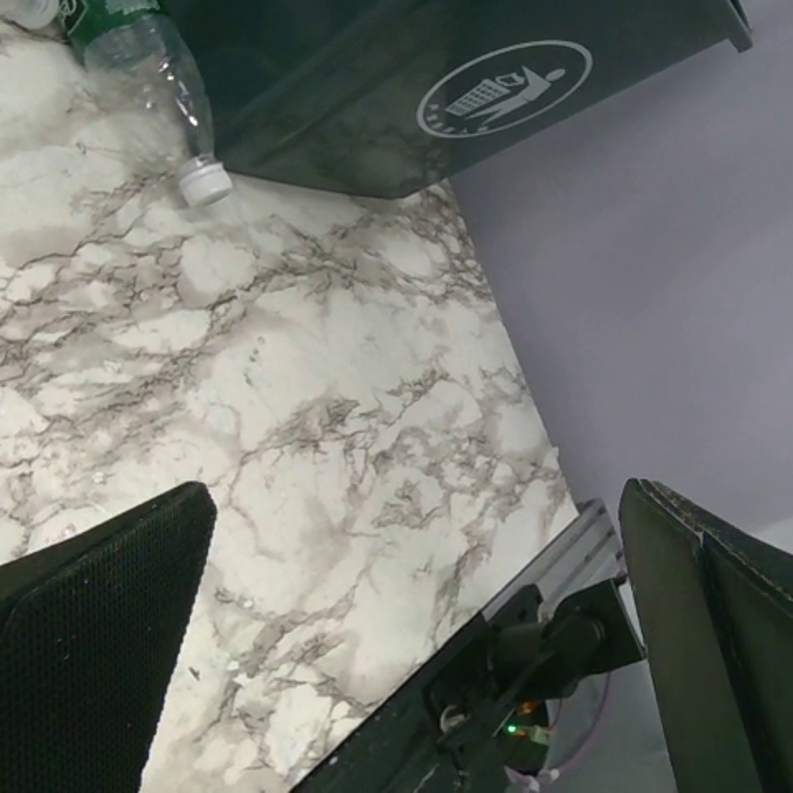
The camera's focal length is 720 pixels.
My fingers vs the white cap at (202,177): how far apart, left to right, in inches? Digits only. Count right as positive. -6.0
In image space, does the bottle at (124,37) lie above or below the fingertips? Above.
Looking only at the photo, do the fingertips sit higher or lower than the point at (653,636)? Higher.
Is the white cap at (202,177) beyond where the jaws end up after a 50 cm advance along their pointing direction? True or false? False.
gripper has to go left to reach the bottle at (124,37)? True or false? True.
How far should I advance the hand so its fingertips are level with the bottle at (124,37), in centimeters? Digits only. 38.2
